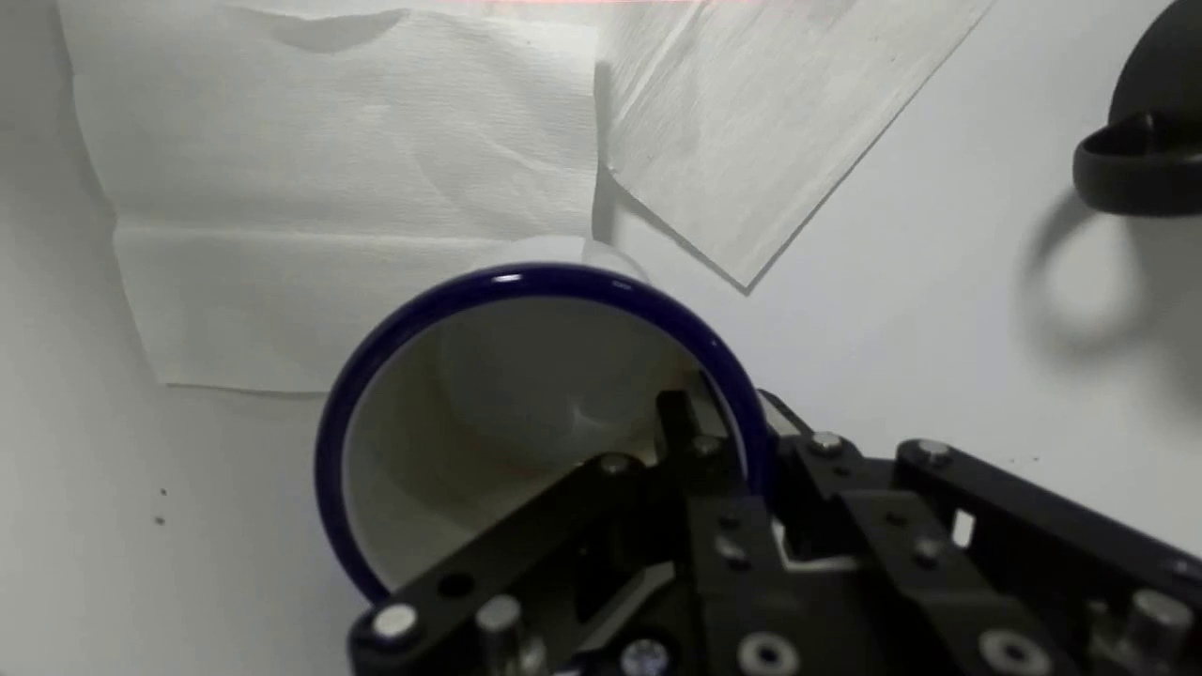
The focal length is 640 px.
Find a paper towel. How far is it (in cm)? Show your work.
Location: (357, 151)
Edge pixels: (108, 196), (593, 196)
Size in the image = 593 - 108 = 485 px
Physical size ~ 19.4 cm
Distance = focal length * physical size / size in the image = 640 * 19.4 / 485 = 25.6 cm
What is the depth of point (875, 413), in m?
0.293
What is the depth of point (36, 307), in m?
0.278
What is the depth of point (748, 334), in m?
0.278
